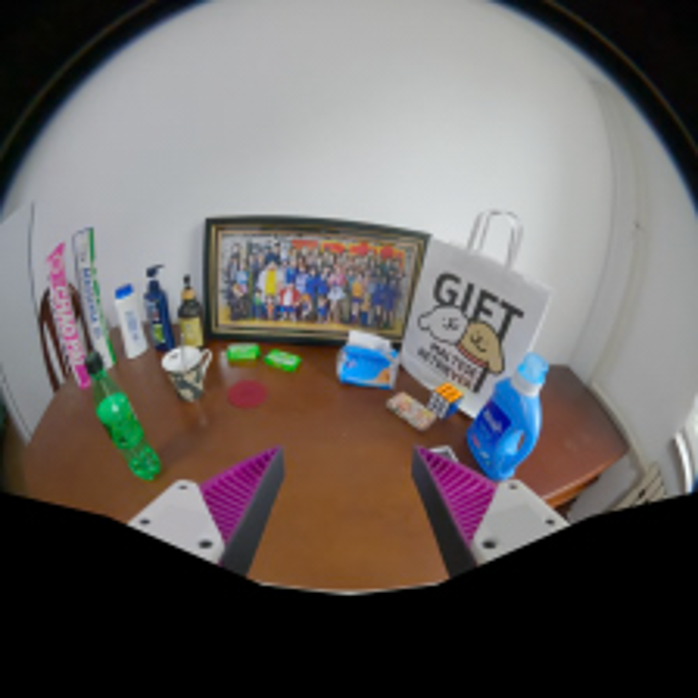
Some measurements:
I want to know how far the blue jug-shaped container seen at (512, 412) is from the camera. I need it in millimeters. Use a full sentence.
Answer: Seen from the camera, the blue jug-shaped container seen at (512, 412) lies at a depth of 404 mm.
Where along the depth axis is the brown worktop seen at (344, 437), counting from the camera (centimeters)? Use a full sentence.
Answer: The camera is separated from the brown worktop seen at (344, 437) by 51.4 cm.
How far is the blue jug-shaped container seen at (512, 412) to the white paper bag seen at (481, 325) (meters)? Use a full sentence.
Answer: The distance of the blue jug-shaped container seen at (512, 412) from the white paper bag seen at (481, 325) is about 0.205 m.
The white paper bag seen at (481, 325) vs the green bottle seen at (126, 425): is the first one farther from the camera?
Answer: yes
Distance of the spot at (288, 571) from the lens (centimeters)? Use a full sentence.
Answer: The spot at (288, 571) has a depth from the camera of 27.3 cm.
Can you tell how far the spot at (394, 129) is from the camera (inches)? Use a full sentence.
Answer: The camera is separated from the spot at (394, 129) by 22.2 in.
